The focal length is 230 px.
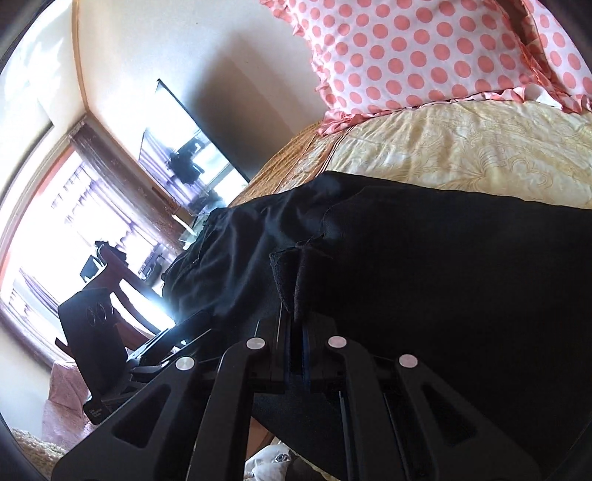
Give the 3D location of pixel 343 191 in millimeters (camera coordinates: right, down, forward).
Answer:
(52, -54, 242)

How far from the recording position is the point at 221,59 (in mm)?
586

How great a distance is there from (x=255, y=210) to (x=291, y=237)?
115mm

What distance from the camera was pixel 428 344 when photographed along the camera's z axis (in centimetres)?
11.1

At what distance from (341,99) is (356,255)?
0.40 m

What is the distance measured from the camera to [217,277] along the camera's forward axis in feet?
0.98

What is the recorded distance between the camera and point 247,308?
232 millimetres

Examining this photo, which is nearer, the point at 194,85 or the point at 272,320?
the point at 272,320

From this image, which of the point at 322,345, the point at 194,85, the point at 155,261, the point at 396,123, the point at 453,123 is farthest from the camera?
the point at 155,261

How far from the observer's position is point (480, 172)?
0.16 m

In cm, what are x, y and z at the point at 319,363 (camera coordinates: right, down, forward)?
(0.8, 4.3, 7.1)

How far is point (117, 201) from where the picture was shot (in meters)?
2.70

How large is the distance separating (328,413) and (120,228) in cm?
442.9

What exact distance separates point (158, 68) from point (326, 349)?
4.143 feet

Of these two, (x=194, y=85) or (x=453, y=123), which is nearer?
(x=453, y=123)

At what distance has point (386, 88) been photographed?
1.049 feet

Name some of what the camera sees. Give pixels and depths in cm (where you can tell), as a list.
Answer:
- pants (444, 281): 12.8 cm
- bright window (55, 221)
- pale patterned bedspread (462, 147): 19.5 cm
- polka-dot pillow (407, 55)

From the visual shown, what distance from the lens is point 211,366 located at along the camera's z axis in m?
0.07
